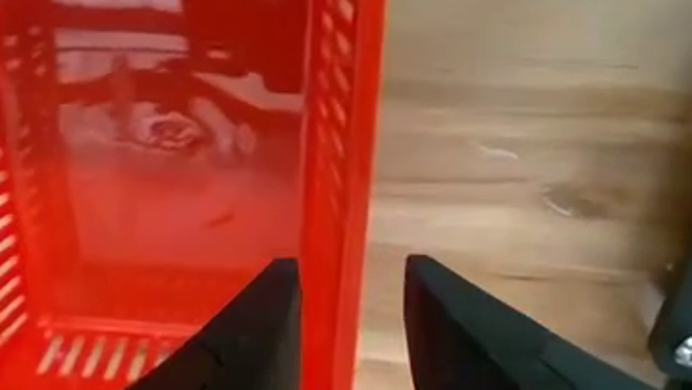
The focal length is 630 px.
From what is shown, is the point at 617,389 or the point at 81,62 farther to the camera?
the point at 81,62

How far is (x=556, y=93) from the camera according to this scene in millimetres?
176

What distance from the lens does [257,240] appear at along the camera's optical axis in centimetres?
19.0

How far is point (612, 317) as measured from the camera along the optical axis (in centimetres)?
20.9

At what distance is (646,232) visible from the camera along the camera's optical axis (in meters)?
0.195

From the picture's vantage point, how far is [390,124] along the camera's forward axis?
0.589 feet

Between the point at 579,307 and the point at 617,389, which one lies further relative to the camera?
the point at 579,307

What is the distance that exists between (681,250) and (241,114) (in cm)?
13.9

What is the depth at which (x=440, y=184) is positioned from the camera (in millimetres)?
188

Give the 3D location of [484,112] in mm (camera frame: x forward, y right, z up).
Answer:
(178, 39, 23)

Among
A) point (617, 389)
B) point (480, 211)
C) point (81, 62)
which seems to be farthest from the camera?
point (480, 211)

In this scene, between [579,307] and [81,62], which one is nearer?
[81,62]

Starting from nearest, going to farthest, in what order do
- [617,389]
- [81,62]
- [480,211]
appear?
[617,389] < [81,62] < [480,211]

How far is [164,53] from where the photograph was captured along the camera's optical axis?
165 mm

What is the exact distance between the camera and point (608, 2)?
0.546ft

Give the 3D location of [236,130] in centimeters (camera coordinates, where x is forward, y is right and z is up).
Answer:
(17.5, -3.1, 1.8)

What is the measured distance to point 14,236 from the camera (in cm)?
18.2

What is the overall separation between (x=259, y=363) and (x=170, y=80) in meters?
0.119

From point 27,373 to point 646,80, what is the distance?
0.649 ft

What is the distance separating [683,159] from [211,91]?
0.136 meters

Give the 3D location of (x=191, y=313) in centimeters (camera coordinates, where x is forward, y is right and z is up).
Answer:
(20.0, -5.0, -3.8)

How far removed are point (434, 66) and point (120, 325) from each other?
128mm

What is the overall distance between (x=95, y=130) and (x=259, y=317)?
11.8cm
